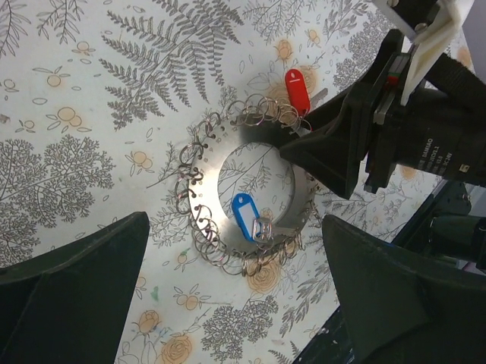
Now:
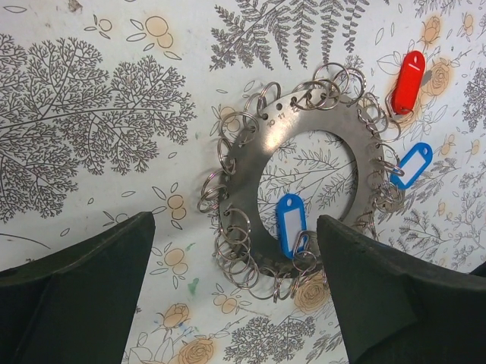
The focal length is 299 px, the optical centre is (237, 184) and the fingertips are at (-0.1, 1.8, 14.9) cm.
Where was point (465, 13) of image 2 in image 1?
[307, 30]
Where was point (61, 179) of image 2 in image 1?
[26, 238]
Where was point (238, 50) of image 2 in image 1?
[132, 111]
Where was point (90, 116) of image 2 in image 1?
[35, 188]
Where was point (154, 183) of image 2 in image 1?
[98, 222]
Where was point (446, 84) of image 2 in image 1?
[315, 82]
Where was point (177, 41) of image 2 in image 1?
[84, 119]
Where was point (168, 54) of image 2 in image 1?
[80, 130]
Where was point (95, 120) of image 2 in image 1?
[39, 189]
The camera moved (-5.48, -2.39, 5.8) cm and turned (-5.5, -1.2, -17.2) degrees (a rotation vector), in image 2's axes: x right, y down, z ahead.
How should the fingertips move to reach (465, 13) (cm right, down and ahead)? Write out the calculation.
In image 1: (307, 30)
Lens distortion: small
Corrected for the turn = (307, 30) rotated by (5.5, 1.2, 17.2) degrees = (367, 22)
Shift in x = 367 - 465 = -98 px
Pixels from centre = 367 - 237 = 130 px
Depth = (focal length × move right - pixels from centre × move ahead) / shift = (299 × (-5.48) - 130 × 5.8) / (-98) = (-1638.52 - 754) / (-98) = -2392.52 / (-98) = 24.4 cm
Right of the camera ≈ 18.9 cm
Down from the camera ≈ -14.2 cm
Offset = (right, down, depth) - fingertips = (18.9, -14.2, 24.4) - (-0.1, 1.8, 14.9) = (19.0, -16.0, 9.5) cm
Between the fingers? no
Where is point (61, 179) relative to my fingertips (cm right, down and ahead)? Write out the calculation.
In image 1: (26, 238)
Lens distortion: small
Corrected for the turn = (26, 238) rotated by (5.5, 1.2, 17.2) degrees = (34, 146)
Shift in y = 146 - 179 = -33 px
Pixels from centre = 146 - 184 = -38 px
Depth = (focal length × move down - pixels from centre × move ahead) / shift = (299 × (-2.39) - (-38) × 5.8) / (-33) = (-714.61 - (-220.4)) / (-33) = -494.21 / (-33) = 15.0 cm
Right of the camera = (x - centre x) × depth / focal length = (61 - 237) × 15.0 / 299 = -8.8 cm
Down from the camera = (y - centre y) × depth / focal length = (179 - 184) × 15.0 / 299 = -0.3 cm
Offset = (right, down, depth) - fingertips = (-8.8, -0.3, 15.0) - (-0.1, 1.8, 14.9) = (-8.7, -2.1, 0.1) cm
Between the fingers? no
